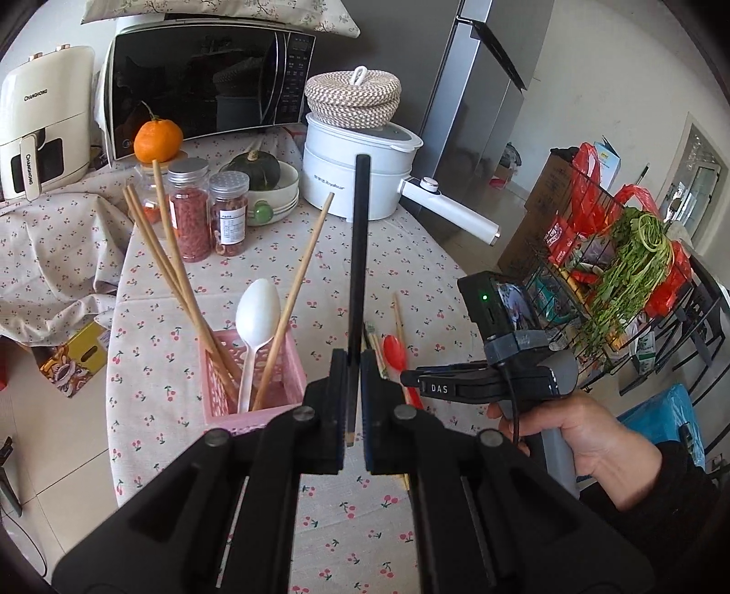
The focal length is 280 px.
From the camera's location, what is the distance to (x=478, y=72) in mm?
472

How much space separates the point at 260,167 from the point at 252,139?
0.245m

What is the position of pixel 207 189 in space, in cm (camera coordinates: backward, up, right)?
(-32.5, 13.1, -19.4)

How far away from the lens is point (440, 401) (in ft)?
1.000

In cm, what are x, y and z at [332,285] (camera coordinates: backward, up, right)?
(-41.2, 0.3, -2.9)

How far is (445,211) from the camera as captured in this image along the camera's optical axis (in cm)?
48.5

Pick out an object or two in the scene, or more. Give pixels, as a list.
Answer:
- black chopstick (358, 255)
- pink basket (283, 370)

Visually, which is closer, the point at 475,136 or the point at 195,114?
the point at 195,114

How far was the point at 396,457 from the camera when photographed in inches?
2.59

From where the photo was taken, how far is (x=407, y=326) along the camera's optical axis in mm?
386

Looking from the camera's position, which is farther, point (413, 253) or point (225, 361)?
point (413, 253)

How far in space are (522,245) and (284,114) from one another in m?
1.032

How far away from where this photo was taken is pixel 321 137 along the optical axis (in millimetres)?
437

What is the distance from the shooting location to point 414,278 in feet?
1.530

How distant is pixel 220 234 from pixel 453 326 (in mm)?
371

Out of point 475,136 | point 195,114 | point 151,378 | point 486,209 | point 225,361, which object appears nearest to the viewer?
point 225,361

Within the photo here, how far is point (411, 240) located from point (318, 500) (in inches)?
18.82

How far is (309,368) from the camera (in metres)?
0.307
